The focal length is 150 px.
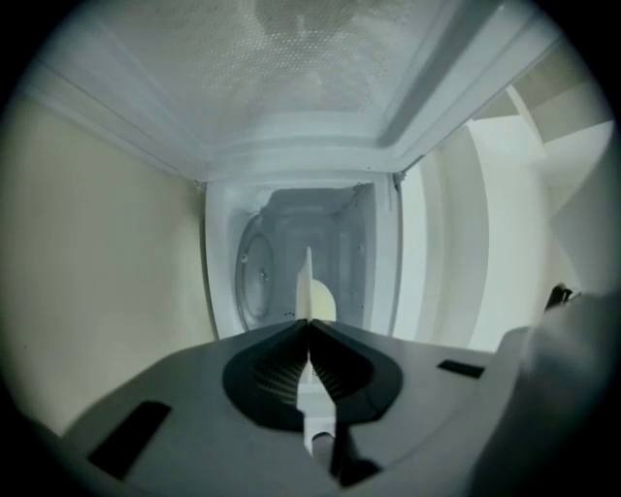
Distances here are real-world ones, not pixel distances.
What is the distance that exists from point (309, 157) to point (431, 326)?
2.336 ft

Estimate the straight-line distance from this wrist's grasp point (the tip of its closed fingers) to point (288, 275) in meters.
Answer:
0.300

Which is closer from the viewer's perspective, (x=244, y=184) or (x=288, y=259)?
(x=244, y=184)

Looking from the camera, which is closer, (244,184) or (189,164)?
(189,164)

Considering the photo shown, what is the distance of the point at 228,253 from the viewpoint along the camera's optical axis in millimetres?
175

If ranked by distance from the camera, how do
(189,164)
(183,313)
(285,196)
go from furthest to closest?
1. (285,196)
2. (183,313)
3. (189,164)

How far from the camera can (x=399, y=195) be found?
14.6cm

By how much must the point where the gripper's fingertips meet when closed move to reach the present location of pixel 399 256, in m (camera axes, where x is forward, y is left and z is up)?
(0.038, -0.091, 0.044)

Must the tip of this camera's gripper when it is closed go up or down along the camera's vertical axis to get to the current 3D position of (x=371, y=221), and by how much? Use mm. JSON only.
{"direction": "up", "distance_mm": 83}

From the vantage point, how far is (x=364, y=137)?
92mm

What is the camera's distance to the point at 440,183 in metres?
0.418

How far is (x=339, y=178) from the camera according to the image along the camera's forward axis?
0.491 feet

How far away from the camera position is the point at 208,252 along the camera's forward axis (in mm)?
156

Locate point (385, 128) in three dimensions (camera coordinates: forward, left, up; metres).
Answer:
(0.080, -0.053, 0.085)

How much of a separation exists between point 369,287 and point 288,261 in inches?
10.77

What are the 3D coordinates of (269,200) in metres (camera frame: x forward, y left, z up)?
(0.284, 0.084, 0.097)

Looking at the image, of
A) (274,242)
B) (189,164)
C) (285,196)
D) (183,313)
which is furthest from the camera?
(274,242)

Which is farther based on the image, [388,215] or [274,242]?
[274,242]

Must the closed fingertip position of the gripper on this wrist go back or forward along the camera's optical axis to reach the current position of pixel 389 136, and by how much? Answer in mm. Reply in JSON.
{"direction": "back", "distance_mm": 24}

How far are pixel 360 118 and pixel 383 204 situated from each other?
0.093m

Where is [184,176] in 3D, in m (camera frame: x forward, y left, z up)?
(0.128, 0.144, 0.083)

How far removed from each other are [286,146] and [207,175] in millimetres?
99

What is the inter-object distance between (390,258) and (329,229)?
0.262m

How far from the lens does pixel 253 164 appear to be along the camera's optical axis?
127mm

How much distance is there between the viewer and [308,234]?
1.318ft

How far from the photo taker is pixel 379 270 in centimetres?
15.1
